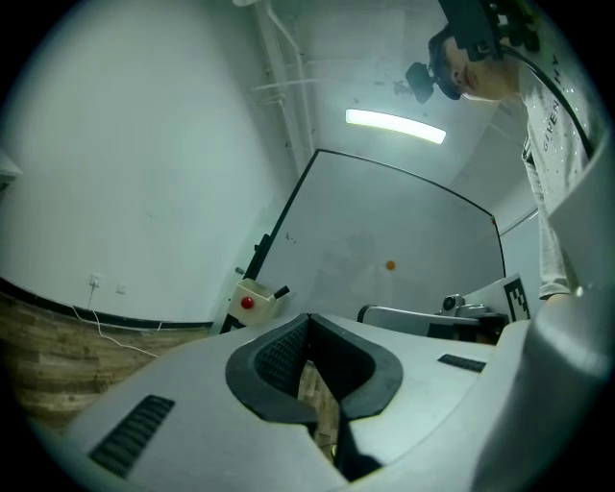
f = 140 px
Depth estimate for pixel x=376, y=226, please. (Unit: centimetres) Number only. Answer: 54.6
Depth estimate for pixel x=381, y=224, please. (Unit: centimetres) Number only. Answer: 54.9
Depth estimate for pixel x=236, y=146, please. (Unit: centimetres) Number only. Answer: 154.1
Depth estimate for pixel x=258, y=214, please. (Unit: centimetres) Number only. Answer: 239.1
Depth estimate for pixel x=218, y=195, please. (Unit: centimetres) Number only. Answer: 157.8
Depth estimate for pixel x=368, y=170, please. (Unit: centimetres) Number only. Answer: 66.8
